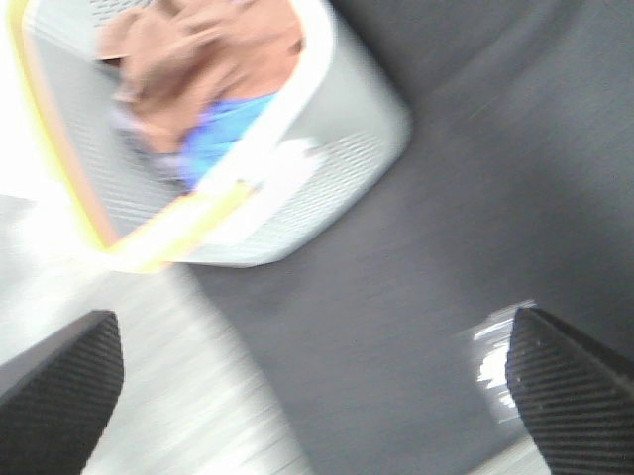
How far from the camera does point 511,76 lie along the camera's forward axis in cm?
42.7

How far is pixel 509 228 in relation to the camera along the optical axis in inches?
16.93

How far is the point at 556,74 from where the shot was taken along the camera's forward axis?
1.335ft

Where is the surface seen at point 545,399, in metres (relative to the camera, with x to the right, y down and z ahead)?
(0.049, 0.039, 0.105)

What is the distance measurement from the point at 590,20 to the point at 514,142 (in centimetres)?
10.8

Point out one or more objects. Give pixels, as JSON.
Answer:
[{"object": "basket", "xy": [336, 119]}, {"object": "blue cloth", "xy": [228, 129]}, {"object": "towel", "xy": [197, 54]}]

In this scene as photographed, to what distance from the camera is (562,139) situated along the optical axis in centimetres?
40.5

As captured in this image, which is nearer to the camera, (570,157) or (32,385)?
(32,385)

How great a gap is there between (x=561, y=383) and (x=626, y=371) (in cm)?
1.4

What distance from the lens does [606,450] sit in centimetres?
8.6

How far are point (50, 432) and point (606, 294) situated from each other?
40.8 centimetres

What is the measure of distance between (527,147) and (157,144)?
0.335 meters

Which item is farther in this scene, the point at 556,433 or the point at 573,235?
the point at 573,235

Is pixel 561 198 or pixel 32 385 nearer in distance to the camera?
pixel 32 385

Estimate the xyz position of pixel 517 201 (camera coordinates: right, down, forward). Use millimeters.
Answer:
(175, -13, 426)

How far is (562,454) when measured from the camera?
10.0cm

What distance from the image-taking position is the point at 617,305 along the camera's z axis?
383 mm

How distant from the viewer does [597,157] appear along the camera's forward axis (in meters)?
0.391
